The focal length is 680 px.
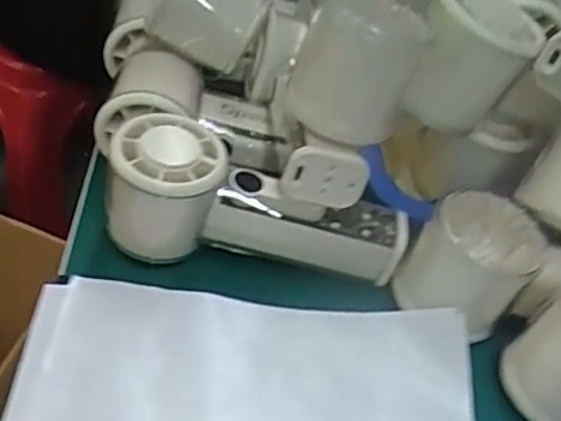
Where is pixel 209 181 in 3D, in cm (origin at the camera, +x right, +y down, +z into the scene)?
(-3.4, -1.4, 32.0)

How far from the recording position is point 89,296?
32.9cm

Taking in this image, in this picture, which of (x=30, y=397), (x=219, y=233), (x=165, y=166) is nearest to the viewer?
(x=30, y=397)

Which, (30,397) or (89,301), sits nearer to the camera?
(30,397)

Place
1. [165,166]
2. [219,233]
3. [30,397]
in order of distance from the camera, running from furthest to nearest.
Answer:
[219,233]
[165,166]
[30,397]

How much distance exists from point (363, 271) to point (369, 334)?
1.55 inches

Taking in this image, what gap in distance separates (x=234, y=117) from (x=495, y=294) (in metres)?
0.173

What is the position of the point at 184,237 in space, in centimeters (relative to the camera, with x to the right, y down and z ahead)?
(-5.0, 1.4, 34.7)

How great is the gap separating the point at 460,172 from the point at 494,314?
9.0 centimetres

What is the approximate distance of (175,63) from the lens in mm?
401

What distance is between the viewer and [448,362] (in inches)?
12.60

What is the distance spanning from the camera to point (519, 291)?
1.078ft

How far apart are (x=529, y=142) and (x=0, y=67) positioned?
80.1 cm

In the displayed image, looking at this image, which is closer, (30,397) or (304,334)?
(30,397)

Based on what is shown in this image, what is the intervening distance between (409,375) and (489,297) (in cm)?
5.2

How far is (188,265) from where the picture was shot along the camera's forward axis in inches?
13.79

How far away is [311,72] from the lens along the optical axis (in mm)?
325

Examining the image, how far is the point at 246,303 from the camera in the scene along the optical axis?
0.339 meters

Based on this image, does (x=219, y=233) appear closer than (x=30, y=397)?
No

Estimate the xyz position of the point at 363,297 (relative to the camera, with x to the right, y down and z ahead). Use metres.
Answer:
(0.043, 0.046, 0.358)

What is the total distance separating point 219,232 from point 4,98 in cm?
79.9

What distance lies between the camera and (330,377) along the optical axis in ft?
1.047

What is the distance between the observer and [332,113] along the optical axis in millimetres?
332
